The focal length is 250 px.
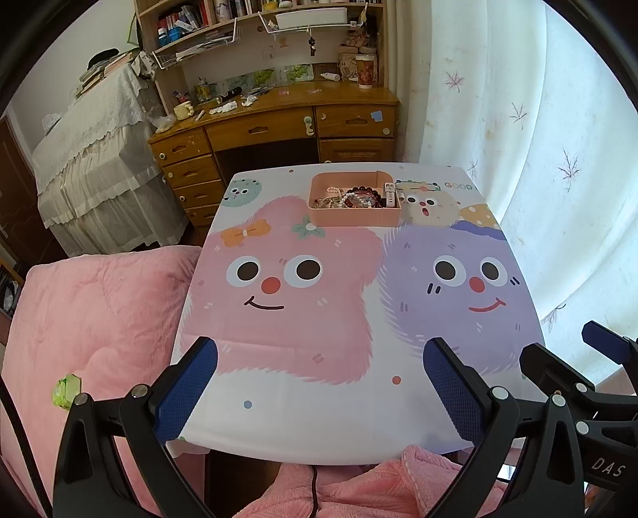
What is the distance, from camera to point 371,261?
16.89 inches

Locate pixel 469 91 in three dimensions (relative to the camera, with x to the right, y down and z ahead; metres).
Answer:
(0.412, -0.483, 0.433)

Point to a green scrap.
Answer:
(67, 391)

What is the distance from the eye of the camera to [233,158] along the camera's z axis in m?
1.176

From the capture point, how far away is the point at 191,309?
408 millimetres

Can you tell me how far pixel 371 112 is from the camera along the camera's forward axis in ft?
2.742

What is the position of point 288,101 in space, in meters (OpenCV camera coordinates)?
(-0.124, -0.717, 0.854)

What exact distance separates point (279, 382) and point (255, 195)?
0.437 metres

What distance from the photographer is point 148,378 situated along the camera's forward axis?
480mm

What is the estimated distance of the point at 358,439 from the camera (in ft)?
0.883

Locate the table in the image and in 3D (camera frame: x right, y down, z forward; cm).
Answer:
(319, 418), at (0.2, 20.3, 29.1)

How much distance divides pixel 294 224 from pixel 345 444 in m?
0.412

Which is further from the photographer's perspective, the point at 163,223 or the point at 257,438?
the point at 163,223

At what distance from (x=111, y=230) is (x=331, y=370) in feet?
5.622

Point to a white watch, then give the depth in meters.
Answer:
[391, 195], 0.451 meters

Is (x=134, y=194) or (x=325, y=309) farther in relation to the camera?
(x=134, y=194)

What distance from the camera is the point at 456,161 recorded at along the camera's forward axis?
0.608 meters

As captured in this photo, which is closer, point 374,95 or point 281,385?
point 281,385

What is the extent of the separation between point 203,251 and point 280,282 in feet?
0.657

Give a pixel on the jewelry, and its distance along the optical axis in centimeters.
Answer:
[351, 198], 49.4 centimeters

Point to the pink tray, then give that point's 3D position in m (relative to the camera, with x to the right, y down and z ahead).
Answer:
(355, 217), at (0.072, -0.101, 0.461)

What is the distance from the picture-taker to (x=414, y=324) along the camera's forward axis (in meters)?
0.354

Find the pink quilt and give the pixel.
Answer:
(100,303)
